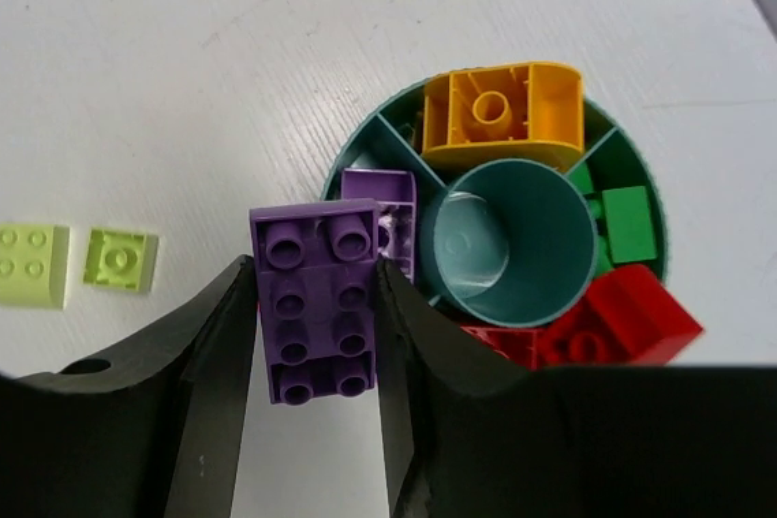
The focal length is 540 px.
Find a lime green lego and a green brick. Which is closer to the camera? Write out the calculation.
Lime green lego: at (29, 269), depth ≈ 28.8 cm
Green brick: at (627, 205), depth ≈ 22.7 cm
Comparison: 22.7 < 28.8
Closer to the camera: green brick
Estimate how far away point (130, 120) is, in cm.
31.5
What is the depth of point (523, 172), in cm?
20.8
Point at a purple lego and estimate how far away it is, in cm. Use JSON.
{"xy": [314, 250], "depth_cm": 13.7}
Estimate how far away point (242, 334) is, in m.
0.118
